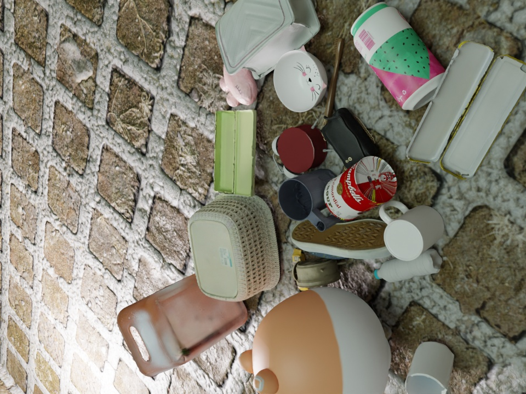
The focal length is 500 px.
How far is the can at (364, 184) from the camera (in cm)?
91.0
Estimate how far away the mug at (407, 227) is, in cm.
88.7
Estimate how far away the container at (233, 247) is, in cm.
114.0
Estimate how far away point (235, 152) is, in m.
1.091
